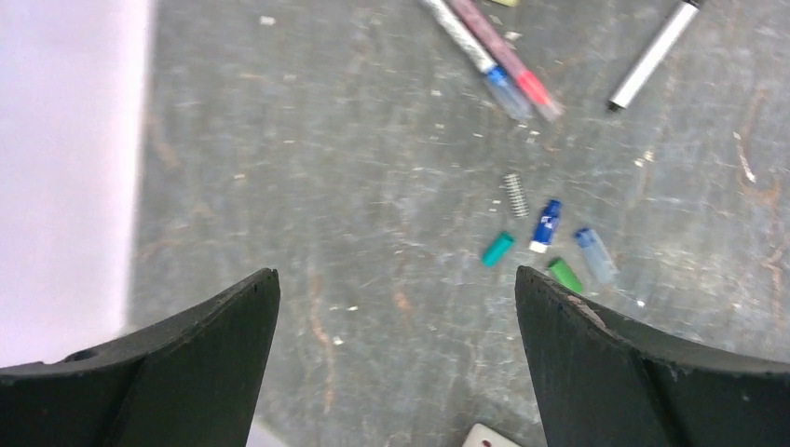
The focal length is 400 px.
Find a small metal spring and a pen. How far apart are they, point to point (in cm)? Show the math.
Small metal spring: pixel (519, 207), depth ≈ 32.1 cm
Pen: pixel (646, 60), depth ≈ 26.0 cm
Offset in the image plane ≈ 11.4 cm
Depth offset = 32.1 - 26.0 = 6.1 cm
Total distance = √(offset in the image plane² + depth offset²) = √(11.4² + 6.1²) = 12.9 cm
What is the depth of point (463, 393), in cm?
38.6
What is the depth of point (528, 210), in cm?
31.9
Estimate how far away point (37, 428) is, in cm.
5.3
